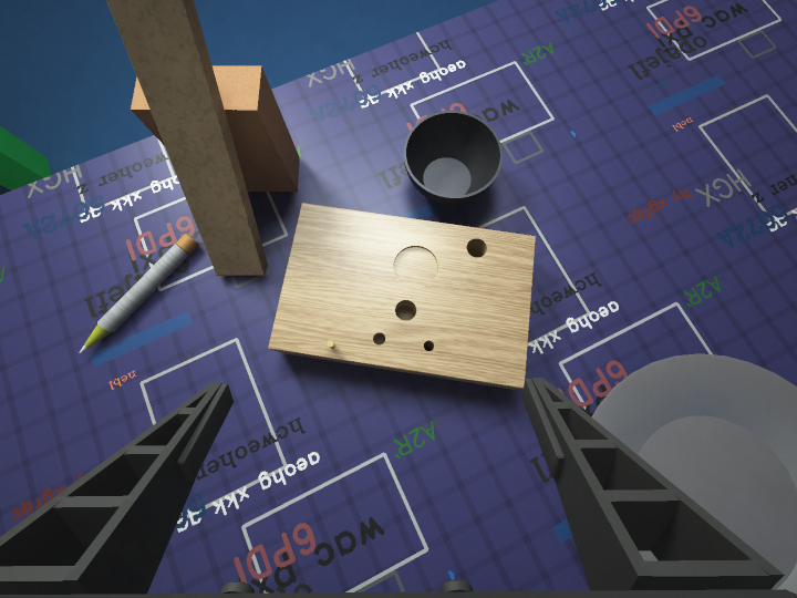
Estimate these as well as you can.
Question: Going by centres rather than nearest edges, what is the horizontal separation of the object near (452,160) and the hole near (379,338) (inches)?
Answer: 6.8

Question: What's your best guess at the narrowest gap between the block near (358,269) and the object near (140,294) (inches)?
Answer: 3.7

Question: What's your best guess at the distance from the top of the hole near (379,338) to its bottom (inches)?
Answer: 0.5

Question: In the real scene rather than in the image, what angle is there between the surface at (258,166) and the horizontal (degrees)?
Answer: 90

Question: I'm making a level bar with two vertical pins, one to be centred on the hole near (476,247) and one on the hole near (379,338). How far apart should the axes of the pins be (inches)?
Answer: 4.3

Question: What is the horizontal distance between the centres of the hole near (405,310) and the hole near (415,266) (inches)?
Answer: 1.5

